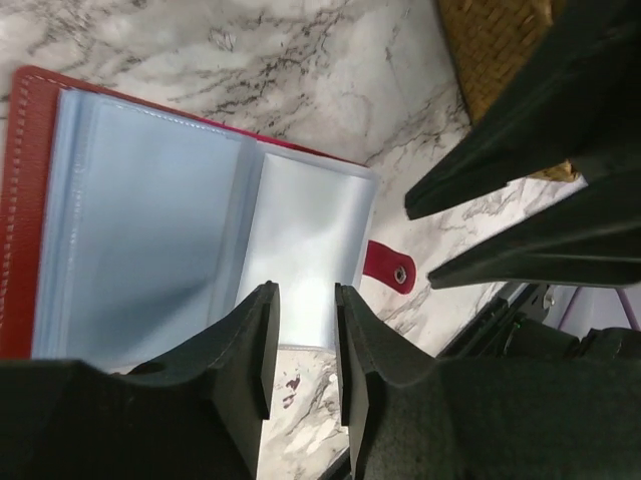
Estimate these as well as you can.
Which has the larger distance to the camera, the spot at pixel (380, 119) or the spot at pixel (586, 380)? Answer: The spot at pixel (380, 119).
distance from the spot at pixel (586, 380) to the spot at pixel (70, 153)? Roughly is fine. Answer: 0.14 m.
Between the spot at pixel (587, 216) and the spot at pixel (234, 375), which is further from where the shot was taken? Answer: The spot at pixel (587, 216).
